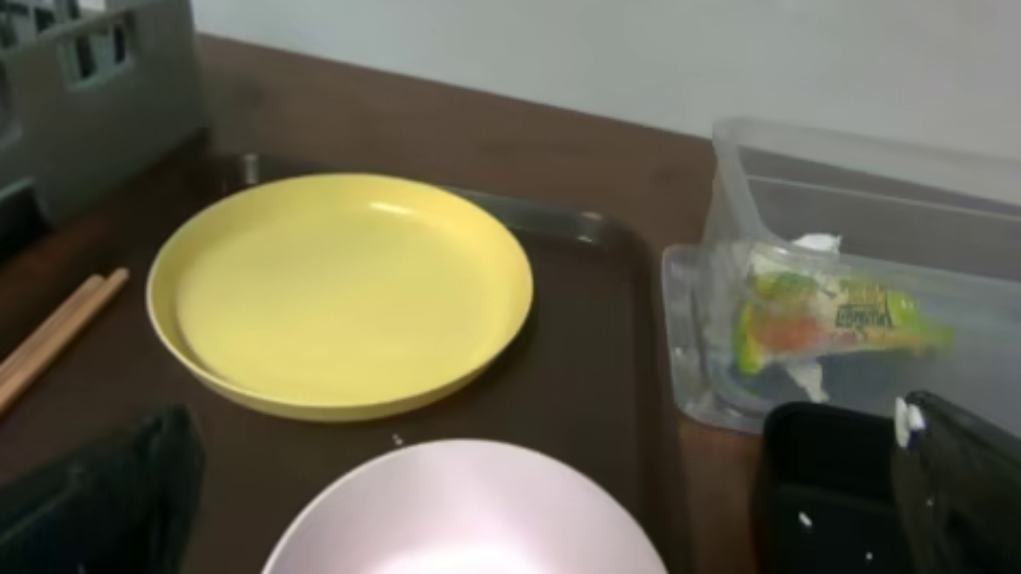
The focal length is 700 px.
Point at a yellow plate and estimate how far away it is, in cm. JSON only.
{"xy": [339, 292], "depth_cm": 36.2}
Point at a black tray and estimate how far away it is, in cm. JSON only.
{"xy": [566, 398], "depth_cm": 32.5}
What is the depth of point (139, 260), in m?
0.365
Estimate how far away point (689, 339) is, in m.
0.369
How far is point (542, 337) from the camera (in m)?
0.358
